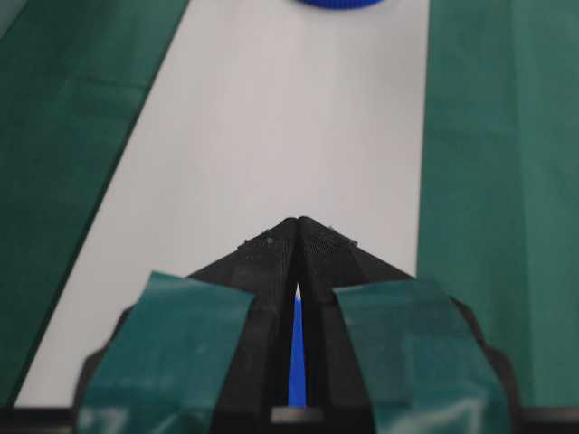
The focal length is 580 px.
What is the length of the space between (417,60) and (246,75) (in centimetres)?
13.5

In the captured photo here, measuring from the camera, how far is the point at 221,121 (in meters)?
0.425

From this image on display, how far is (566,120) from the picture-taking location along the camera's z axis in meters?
0.417

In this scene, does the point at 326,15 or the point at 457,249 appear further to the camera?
the point at 326,15

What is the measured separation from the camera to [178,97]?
44.1 cm

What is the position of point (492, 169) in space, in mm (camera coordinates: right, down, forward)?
(146, -30, 393)

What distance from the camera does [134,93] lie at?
0.444 m

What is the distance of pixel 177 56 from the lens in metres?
0.466

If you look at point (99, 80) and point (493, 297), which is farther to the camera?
point (99, 80)

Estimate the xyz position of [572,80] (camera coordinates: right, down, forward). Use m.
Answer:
(0.225, -0.101, 0.439)

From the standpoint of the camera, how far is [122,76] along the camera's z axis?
0.455m

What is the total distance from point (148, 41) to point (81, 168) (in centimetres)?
13.9

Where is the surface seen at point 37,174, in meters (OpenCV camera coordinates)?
(-0.169, -0.027, 0.401)

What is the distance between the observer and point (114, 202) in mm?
386

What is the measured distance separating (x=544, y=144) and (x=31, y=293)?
1.168 ft

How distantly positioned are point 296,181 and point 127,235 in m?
0.118

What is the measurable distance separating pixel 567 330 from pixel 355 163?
169mm

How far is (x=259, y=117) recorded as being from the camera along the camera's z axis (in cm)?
42.6

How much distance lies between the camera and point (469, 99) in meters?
0.430

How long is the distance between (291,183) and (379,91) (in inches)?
4.24
